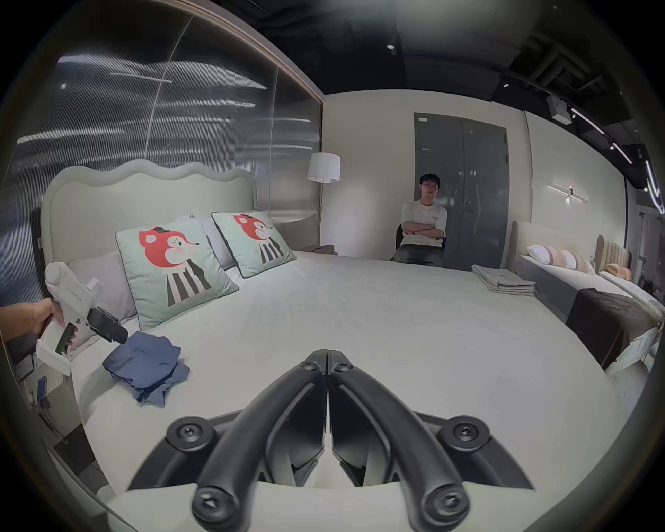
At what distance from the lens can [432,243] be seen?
5.002 feet

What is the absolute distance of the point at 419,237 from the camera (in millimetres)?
1572

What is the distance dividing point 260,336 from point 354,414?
1.530ft

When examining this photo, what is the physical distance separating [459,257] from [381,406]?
2.945 metres

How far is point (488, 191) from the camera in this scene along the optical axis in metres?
2.013

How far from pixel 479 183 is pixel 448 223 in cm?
75.1

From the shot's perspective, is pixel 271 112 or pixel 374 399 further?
pixel 271 112

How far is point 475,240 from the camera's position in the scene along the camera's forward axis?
2268mm

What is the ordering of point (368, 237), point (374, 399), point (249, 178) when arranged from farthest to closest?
1. point (368, 237)
2. point (249, 178)
3. point (374, 399)

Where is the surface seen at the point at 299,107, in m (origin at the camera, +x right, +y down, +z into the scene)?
(-0.422, -2.005, 1.932)

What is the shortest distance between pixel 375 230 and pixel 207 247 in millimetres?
2306

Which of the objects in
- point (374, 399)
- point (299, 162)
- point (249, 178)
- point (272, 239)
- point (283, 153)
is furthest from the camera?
point (299, 162)

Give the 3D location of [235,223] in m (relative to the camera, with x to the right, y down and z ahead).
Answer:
(-0.510, -0.226, 0.938)

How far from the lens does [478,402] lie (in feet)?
0.815

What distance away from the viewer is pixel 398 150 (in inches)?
90.29

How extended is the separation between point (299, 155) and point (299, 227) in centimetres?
91.9

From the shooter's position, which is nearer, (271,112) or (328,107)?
(271,112)

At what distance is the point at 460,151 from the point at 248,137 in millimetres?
2583

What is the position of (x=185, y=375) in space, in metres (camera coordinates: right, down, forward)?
(-0.310, 0.229, 0.296)

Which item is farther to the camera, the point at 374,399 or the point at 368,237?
the point at 368,237

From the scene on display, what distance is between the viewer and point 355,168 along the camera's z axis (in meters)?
2.545

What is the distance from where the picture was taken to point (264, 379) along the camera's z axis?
1.109 ft

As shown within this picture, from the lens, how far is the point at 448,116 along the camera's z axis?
6.198 feet
